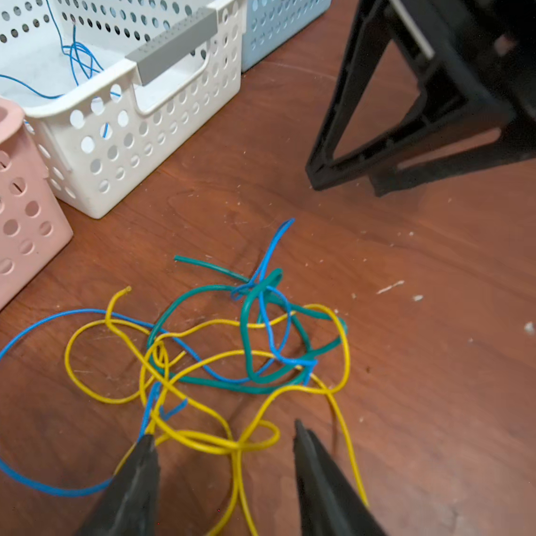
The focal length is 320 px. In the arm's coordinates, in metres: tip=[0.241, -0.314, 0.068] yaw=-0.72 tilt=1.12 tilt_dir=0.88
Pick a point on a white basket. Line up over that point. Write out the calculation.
White basket: pixel (106, 138)
Where the gripper would land: (238, 464)
Error right in the image ≈ -0.075 m
Error up in the image ≈ 0.155 m
Image right, in the arm's axes = (cos(yaw), sin(yaw)) = (cos(-0.72), sin(-0.72)) = (0.752, -0.659)
Image up, in the arm's axes = (-sin(yaw), cos(yaw)) = (0.659, 0.752)
Move = error right · image right + error up · image up = -0.075 · (0.752, -0.659) + 0.155 · (0.659, 0.752) = (0.046, 0.166) m
New position = tip + move = (0.241, -0.314) + (0.046, 0.166) = (0.287, -0.148) m
Length of the move = √(0.046² + 0.166²) = 0.172 m
Already lined up (within 0.02 m)? 0.172 ≥ 0.02, so no
